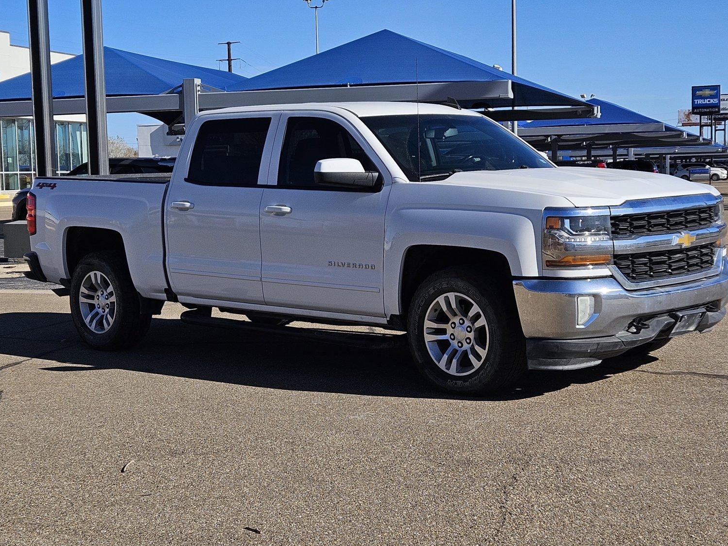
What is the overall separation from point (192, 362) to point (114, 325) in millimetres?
848

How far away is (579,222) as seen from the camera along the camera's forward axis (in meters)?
5.57

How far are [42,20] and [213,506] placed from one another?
13913mm

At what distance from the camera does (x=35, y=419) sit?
5.94 meters

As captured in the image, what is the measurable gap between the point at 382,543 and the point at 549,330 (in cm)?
225

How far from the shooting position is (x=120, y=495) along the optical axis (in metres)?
4.47

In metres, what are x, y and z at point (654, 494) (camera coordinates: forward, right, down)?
(4.25, 1.33, 1.01)

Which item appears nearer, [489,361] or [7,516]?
[7,516]

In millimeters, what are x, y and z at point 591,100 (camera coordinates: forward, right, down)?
(29390, 7218, -5465)

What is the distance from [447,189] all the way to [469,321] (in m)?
0.87

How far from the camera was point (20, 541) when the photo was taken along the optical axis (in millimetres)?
3951

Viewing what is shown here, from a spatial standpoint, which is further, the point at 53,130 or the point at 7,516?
the point at 53,130

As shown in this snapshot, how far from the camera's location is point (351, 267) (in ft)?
21.3

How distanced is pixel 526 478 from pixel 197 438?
1959 millimetres

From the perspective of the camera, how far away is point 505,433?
17.3 feet

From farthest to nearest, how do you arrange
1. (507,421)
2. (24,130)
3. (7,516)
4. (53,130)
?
(24,130)
(53,130)
(507,421)
(7,516)

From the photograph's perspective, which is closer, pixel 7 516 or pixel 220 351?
pixel 7 516

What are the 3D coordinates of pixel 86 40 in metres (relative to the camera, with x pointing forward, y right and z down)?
(14.93, -4.44, -3.73)

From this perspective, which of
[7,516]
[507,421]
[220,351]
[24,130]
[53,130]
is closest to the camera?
[7,516]

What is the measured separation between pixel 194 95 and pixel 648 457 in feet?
50.4

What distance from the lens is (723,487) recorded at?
4.31 m

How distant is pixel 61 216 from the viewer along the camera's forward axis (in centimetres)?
831

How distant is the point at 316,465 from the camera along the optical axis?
4.82m
